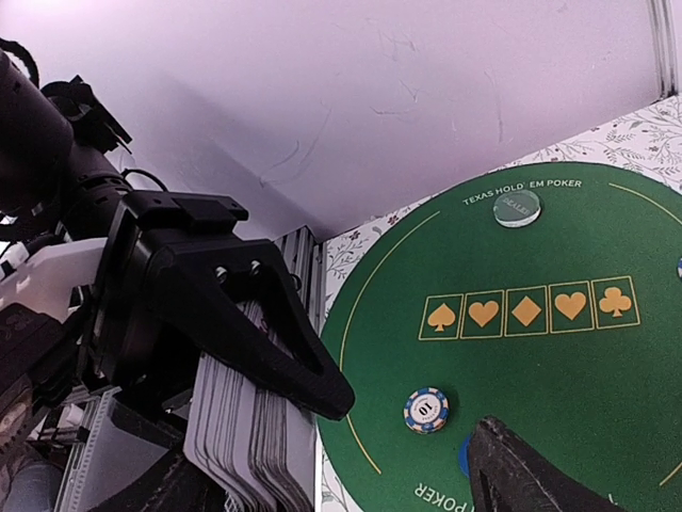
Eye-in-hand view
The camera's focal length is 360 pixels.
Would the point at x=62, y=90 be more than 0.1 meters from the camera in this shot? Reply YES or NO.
YES

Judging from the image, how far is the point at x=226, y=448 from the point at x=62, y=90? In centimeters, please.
about 23.3 centimeters

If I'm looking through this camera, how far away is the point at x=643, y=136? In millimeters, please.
about 375 millimeters

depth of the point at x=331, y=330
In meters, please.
about 0.437 meters

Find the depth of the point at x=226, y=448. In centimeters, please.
about 8.3 centimeters

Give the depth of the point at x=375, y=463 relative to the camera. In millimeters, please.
about 291 millimeters

